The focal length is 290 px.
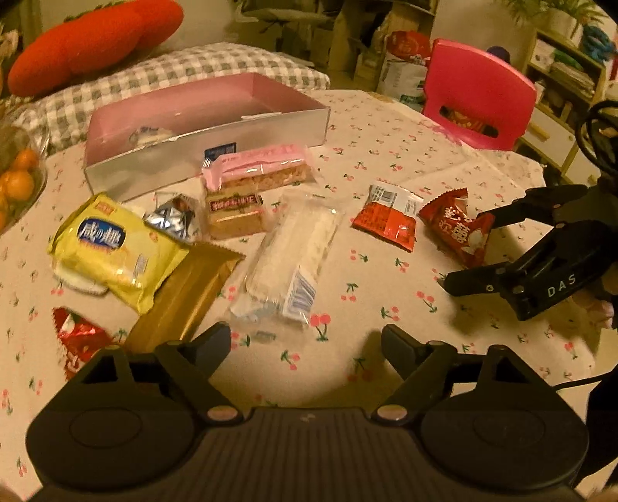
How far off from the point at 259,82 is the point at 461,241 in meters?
0.35

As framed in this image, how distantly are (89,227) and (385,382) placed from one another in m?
0.20

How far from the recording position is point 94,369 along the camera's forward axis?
0.07m

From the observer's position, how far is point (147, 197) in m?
0.22

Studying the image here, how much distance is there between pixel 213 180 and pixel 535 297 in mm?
237

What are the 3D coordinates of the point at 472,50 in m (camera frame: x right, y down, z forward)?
(0.382, -0.484, 0.438)

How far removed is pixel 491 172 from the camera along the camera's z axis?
1.131ft

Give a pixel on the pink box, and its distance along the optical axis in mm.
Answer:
(201, 131), 216 mm

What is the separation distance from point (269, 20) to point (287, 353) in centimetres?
197.0

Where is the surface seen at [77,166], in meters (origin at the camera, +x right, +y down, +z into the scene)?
(-0.274, -0.115, 0.249)

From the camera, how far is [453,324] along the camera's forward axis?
0.553ft

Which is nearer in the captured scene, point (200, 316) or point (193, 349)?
point (193, 349)

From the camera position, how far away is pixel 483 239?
19.3 cm

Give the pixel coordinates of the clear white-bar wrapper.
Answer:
[290, 257]

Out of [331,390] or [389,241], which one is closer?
[331,390]

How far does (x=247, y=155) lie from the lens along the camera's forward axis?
0.23m

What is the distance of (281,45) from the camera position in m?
1.57

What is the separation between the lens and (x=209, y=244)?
187mm

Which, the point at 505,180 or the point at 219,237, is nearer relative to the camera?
the point at 219,237
